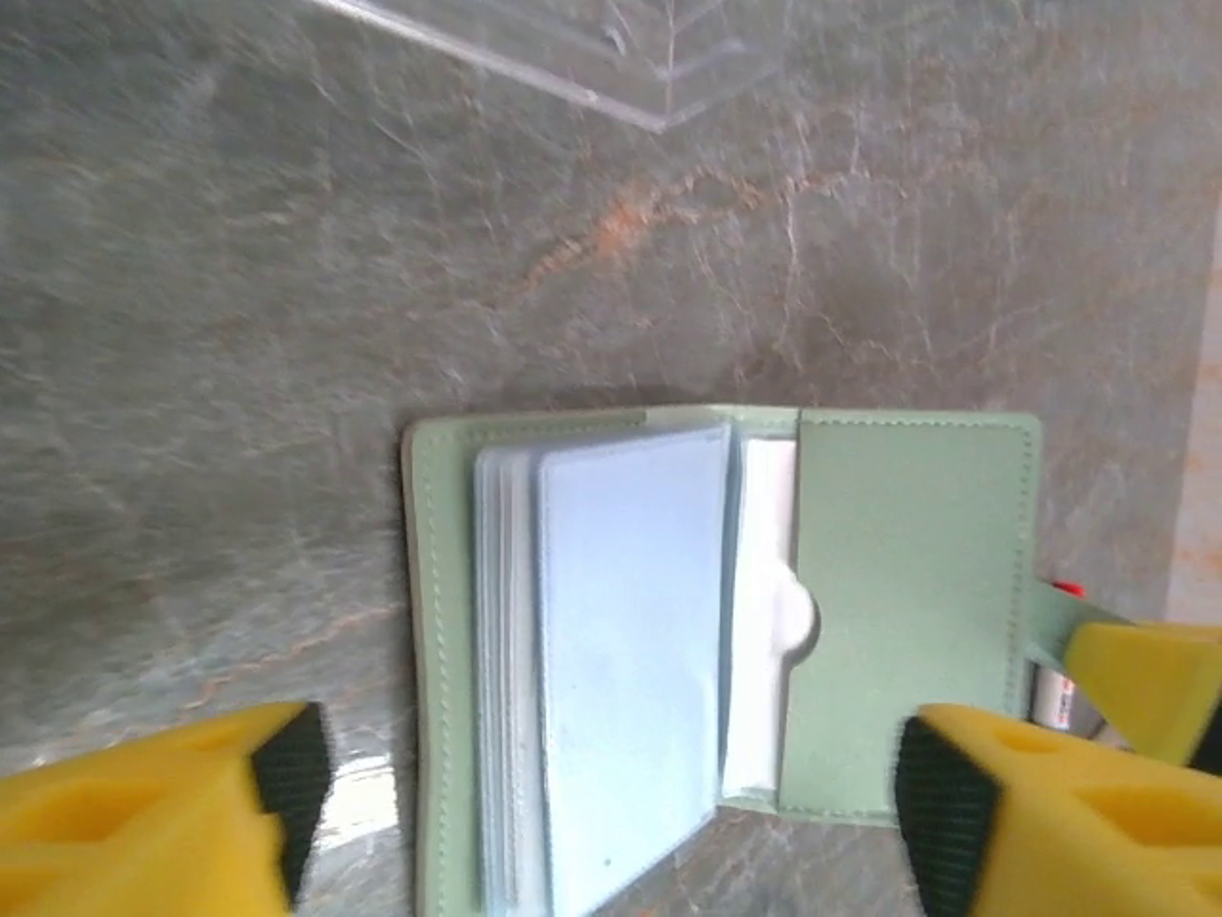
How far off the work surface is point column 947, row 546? approx. 4.5 cm
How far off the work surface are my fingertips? approx. 5.6 cm
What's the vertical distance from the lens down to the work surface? approx. 12.1 cm
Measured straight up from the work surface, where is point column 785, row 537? approx. 1.6 cm
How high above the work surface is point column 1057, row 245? approx. 0.0 cm
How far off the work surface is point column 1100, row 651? approx. 6.7 cm
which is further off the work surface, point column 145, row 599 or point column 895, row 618 point column 895, row 618
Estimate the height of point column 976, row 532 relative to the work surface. approx. 5.0 cm
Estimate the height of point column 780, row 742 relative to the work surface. approx. 1.7 cm
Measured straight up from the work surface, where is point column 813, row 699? approx. 2.4 cm
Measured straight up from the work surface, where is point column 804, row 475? approx. 1.9 cm
